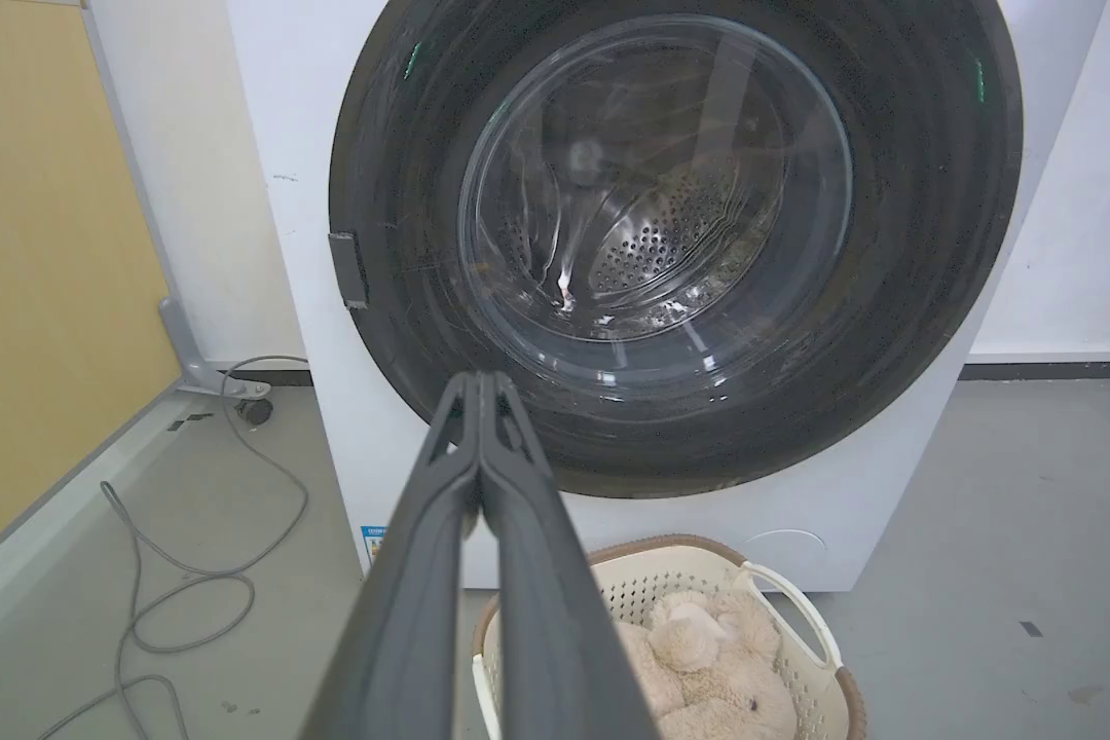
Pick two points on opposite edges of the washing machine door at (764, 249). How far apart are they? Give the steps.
Real size ≈ 48.4 cm
Edges: (333, 249), (998, 249)
Size in the image = 998 - 333 = 665 px
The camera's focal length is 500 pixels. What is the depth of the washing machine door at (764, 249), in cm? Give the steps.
Depth = focal length × real size / size in the image = 500 × 48.4 / 665 = 36.4 cm
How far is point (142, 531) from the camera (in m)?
0.79
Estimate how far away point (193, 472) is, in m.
0.91
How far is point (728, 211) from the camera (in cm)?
43.0
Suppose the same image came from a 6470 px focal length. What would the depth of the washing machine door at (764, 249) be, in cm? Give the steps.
Depth = focal length × real size / size in the image = 6470 × 48.4 / 665 = 470.9 cm
